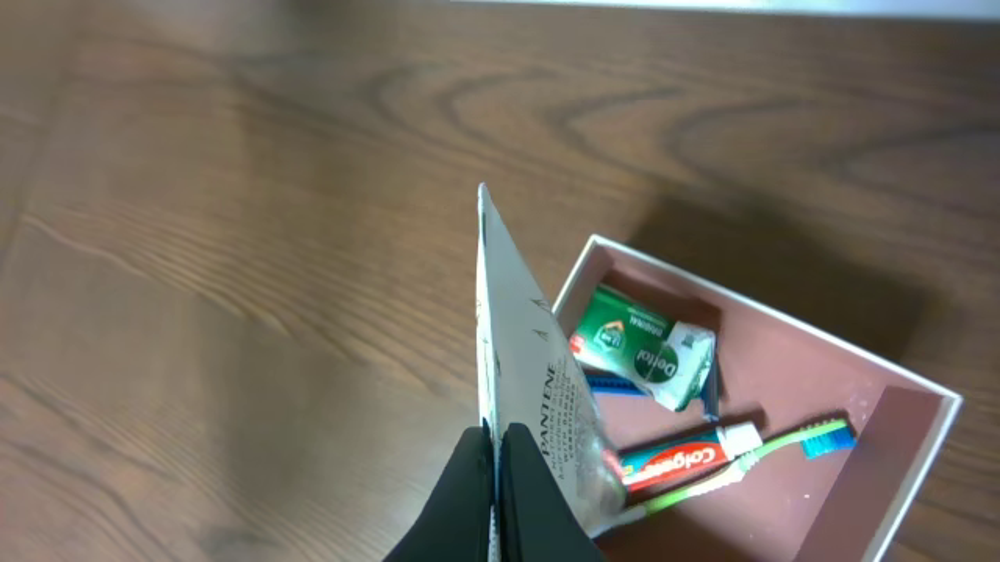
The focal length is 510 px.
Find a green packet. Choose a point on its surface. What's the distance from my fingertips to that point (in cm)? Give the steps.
Where the fingertips would meet: at (494, 464), depth ≈ 9.5 cm
Green packet: at (633, 344), depth ≈ 33.5 cm
Ahead = object depth - fingertip depth = 33.5 - 9.5 = 24.0 cm
Right of the fingertips ≈ 9.2 cm
Down from the fingertips ≈ 0.9 cm
Distance = sqrt(ahead^2 + right^2 + down^2) = sqrt(24.0^2 + 9.2^2 + 0.9^2) = 25.7 cm
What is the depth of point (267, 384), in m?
0.494
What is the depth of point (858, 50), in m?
0.346
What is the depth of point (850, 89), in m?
0.344
